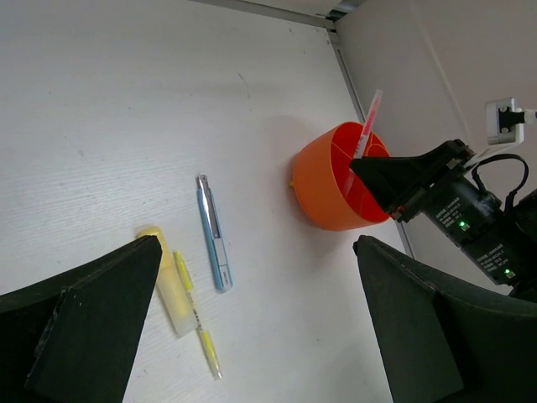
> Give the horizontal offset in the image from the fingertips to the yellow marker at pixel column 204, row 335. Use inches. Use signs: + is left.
2.6
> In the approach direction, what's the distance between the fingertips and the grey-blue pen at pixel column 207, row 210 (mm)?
163
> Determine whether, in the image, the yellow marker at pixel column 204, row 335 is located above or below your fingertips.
below
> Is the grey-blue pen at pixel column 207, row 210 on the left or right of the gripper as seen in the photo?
left
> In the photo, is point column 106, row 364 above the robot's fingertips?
no
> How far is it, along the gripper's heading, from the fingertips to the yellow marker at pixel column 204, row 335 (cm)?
3.4
